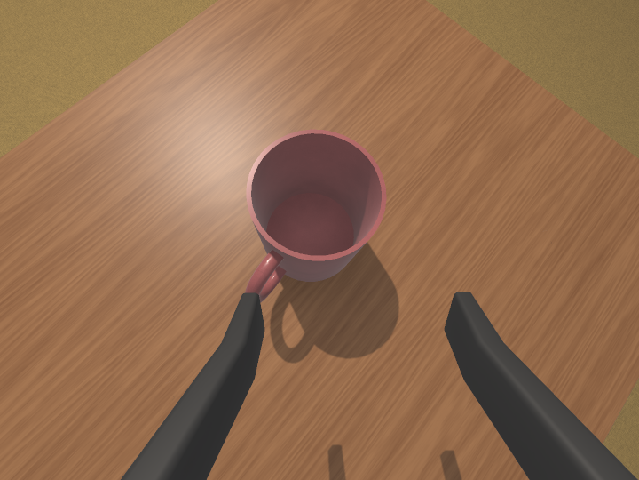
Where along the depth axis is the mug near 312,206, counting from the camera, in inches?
Maybe 11.8 inches.
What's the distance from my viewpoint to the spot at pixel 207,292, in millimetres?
278 millimetres.
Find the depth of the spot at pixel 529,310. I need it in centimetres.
The spot at pixel 529,310 sits about 29.5 centimetres away.
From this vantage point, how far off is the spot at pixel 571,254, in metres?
It's roughly 0.311 metres from the lens.
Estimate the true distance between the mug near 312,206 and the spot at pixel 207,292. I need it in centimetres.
About 12.2 centimetres apart.
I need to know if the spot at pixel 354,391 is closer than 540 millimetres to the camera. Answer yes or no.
yes
